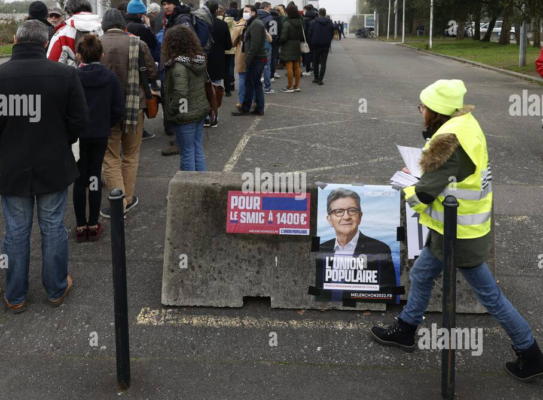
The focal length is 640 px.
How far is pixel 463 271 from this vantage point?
3.76 metres

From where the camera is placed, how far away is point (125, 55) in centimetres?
636

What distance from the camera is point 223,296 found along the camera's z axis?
4.70 meters

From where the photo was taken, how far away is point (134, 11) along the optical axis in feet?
29.4

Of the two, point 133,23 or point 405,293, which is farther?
point 133,23

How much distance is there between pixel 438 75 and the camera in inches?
875

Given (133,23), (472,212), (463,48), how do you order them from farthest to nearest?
(463,48) > (133,23) > (472,212)

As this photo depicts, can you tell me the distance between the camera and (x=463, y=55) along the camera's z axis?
32327mm

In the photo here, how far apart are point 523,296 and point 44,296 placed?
368 cm

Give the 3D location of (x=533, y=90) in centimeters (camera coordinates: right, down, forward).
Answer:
(714, -297, 1755)

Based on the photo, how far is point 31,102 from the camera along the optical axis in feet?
14.3

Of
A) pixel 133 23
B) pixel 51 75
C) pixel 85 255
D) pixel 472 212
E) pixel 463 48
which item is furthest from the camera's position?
pixel 463 48

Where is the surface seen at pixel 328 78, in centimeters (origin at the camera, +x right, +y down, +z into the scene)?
(176, -378, 2005)

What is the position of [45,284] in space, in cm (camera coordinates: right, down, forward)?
(-168, 63, 476)

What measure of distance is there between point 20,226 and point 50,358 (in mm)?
1037

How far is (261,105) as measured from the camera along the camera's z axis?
12.4 metres

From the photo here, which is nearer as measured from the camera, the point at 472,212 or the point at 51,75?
the point at 472,212

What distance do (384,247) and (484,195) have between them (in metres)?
1.08

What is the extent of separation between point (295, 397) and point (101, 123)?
3.16 metres

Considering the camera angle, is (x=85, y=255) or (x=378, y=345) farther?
(x=85, y=255)

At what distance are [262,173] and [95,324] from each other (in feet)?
5.28

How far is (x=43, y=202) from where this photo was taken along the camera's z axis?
15.1 ft

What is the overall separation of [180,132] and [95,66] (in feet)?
4.15
